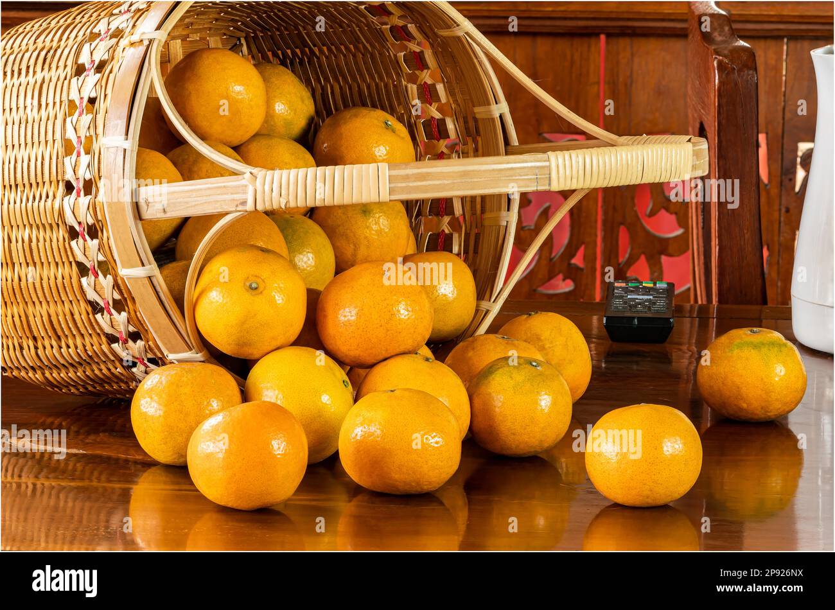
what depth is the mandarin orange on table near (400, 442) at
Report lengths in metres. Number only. 0.720
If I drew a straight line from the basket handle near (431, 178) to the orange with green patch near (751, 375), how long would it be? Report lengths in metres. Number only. 0.254
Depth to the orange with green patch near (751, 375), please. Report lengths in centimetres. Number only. 85.5
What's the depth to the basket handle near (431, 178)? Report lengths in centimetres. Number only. 74.9
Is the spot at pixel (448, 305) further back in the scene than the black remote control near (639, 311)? No.
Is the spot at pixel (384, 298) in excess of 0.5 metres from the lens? Yes.
